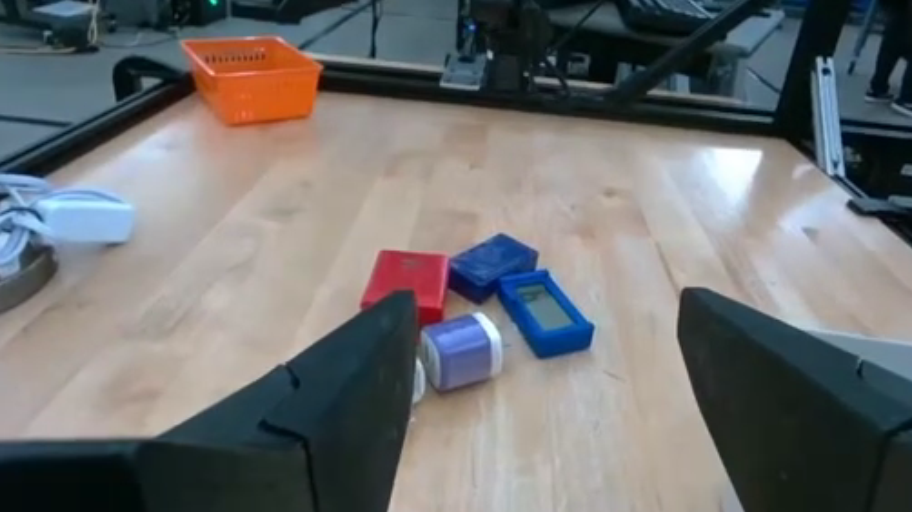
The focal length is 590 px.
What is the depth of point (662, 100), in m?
0.784
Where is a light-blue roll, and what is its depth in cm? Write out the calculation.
Position in the image: (458, 349)
Edge pixels: (452, 319), (470, 384)
Size in pixels = √((470 - 452)² + (384 - 319)²) = 67 px
Actual size ≈ 3.4 cm
Depth = focal length × actual size / size in pixels = 590 × 3.4 / 67 = 29.9 cm
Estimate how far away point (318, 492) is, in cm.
6.2
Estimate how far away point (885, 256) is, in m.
0.489
